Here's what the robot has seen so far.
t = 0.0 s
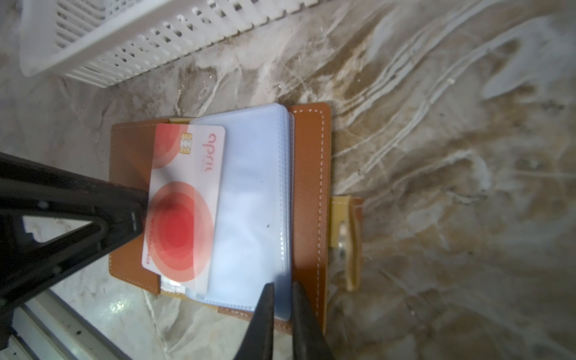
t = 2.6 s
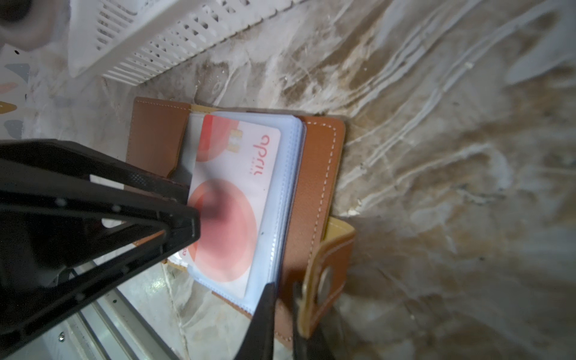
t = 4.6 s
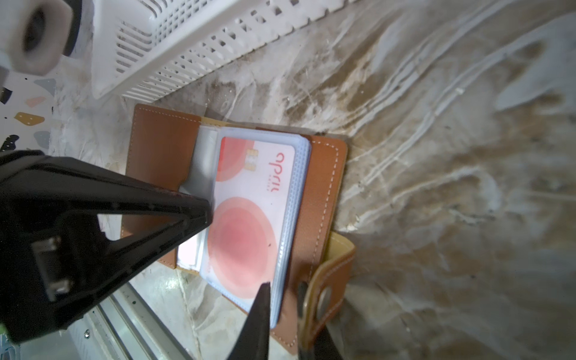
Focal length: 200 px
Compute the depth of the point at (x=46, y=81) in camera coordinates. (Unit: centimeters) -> 45.2 cm.
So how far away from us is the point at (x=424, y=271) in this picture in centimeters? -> 7.9 cm.
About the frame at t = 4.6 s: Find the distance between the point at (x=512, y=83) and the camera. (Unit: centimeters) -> 6.9 cm.
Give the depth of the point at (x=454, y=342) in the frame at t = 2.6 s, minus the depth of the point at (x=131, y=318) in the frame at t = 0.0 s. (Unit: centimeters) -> -7.2 cm.
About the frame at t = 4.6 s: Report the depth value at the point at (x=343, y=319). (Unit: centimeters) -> 9.5 cm.
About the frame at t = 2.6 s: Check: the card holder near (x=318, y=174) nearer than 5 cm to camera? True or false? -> False.
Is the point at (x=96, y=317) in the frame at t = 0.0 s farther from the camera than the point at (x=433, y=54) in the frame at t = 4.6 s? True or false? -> True.
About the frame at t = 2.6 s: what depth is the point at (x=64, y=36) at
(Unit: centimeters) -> 29.7 cm.
